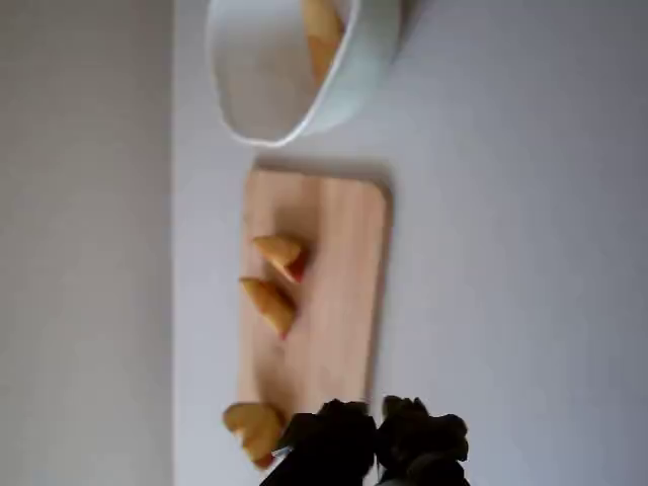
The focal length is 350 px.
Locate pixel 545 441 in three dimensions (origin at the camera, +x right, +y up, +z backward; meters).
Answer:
(0.114, -0.080, -0.160)

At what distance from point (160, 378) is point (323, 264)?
380 mm

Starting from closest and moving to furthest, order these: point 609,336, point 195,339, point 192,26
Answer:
point 609,336
point 192,26
point 195,339

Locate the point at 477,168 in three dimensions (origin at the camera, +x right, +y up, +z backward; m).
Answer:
(0.084, 0.045, -0.163)

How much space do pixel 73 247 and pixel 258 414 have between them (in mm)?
309

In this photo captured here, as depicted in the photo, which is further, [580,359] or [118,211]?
[118,211]

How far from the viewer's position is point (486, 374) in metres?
0.175

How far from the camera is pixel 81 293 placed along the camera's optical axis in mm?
437

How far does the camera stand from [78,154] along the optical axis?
413 millimetres

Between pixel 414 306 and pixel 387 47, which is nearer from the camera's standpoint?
pixel 387 47

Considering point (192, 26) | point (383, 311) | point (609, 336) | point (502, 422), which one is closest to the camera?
point (609, 336)

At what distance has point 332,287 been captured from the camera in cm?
23.4

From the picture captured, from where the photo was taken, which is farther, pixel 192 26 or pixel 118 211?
pixel 118 211

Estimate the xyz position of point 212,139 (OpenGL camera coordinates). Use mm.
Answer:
(-81, 122, -339)

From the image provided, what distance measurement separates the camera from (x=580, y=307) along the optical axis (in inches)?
5.56

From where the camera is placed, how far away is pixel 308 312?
0.839 feet

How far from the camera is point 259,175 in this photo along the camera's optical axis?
0.281 metres

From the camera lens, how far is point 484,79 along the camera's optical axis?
0.155 metres

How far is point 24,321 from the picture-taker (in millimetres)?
408

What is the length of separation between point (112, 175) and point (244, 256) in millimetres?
236

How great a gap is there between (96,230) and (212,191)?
7.18 inches

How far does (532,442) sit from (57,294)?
0.475 m

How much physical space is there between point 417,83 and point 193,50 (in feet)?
0.816
